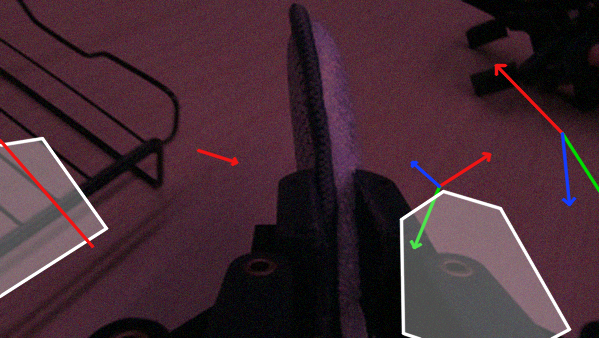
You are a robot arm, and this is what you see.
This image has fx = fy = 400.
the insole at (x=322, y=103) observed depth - 125 millimeters
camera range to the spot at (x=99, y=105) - 267 millimeters
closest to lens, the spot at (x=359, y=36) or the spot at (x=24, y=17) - The spot at (x=24, y=17)
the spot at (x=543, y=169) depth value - 341 millimeters
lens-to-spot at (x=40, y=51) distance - 286 millimeters
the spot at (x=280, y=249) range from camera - 77 millimeters
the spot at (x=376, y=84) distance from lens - 362 millimeters
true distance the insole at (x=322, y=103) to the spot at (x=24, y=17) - 305 millimeters
